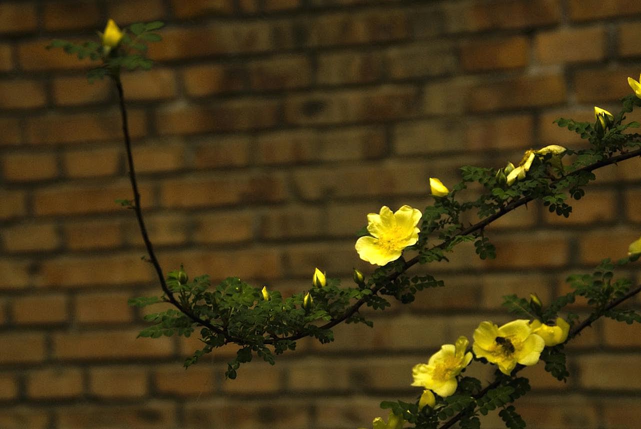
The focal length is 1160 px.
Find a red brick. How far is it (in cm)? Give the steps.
Position in the image: (351, 106)
Edges: (286, 111), (415, 100)
Apparent span = sqrt((415 - 286)^2 + (111 - 100)^2) = 129 px
Real span: about 22.9 cm
Distance from the camera = focal length * real span / apparent span = 1160 * 22.9 / 129 = 205.9 cm
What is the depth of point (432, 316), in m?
2.035
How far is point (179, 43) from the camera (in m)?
2.085
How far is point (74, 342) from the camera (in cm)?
216.3
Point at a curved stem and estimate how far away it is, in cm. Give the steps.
Position in the image: (140, 218)
Edges: (111, 75), (194, 322)
Apparent span = sqrt((194 - 111)^2 + (322 - 75)^2) = 261 px
Real span: about 22.4 cm
Distance from the camera = focal length * real span / apparent span = 1160 * 22.4 / 261 = 99.6 cm
